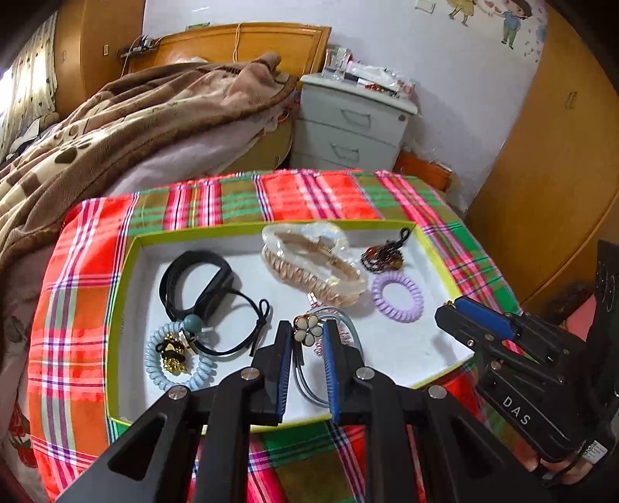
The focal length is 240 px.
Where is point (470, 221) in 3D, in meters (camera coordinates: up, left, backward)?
(0.271, -0.991, -1.173)

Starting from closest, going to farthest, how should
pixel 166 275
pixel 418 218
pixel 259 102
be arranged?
pixel 166 275 → pixel 418 218 → pixel 259 102

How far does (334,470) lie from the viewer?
113 mm

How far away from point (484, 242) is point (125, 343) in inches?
56.70

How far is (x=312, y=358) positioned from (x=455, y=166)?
136.6 centimetres

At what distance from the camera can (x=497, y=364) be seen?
0.089m

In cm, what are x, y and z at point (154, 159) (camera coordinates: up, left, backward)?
(19.9, 28.4, -34.7)

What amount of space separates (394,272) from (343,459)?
170 mm

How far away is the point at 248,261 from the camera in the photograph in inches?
8.12

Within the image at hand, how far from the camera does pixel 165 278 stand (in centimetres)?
16.5

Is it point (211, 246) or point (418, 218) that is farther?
point (418, 218)

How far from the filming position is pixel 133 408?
4.26 inches

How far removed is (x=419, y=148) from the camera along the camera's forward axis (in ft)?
3.025

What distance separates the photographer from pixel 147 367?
13.0cm

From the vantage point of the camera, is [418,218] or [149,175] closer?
[418,218]

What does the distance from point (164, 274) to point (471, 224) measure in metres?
1.504

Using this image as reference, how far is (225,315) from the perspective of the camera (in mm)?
172

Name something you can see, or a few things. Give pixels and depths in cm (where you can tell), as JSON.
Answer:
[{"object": "black band", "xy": [197, 283]}, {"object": "cream flower hair tie", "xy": [310, 332]}, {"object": "pale blue spiral tie", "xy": [174, 360]}, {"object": "bed", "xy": [135, 128], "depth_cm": 32.8}]
